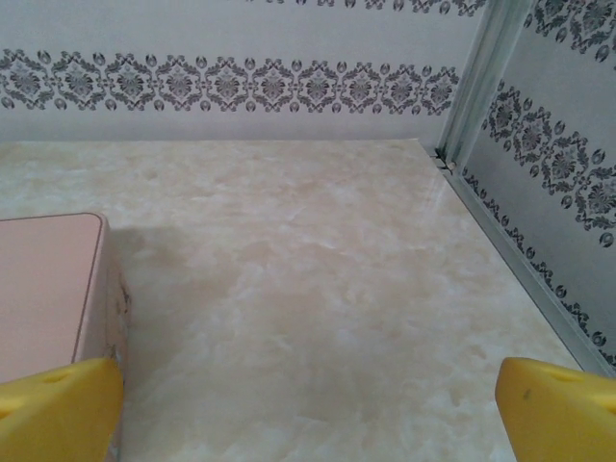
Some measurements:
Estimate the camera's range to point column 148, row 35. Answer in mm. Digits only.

437

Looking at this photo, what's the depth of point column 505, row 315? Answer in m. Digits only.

0.338

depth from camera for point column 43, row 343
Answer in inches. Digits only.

7.5

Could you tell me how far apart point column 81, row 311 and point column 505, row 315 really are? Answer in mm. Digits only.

331

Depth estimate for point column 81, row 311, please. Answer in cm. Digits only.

20.6

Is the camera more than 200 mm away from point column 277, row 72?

Yes.

